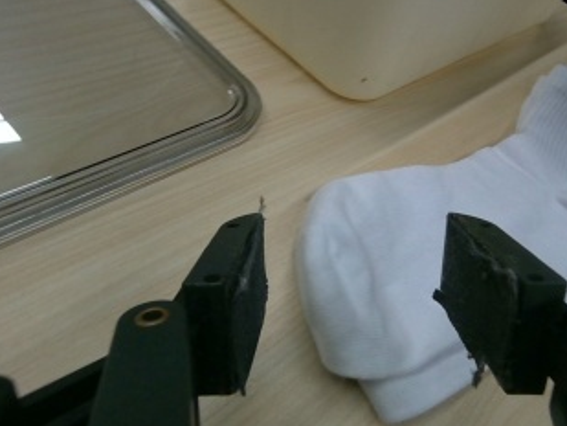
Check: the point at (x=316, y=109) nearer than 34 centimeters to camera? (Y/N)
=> Y
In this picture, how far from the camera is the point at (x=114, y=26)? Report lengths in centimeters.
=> ~23.5 centimeters
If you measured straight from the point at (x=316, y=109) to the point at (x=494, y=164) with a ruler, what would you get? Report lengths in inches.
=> ~4.0 inches
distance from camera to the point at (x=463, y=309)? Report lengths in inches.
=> ~3.5 inches
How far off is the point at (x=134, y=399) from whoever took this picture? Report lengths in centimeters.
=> ~5.3 centimeters
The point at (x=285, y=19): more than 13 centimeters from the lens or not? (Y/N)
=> Y
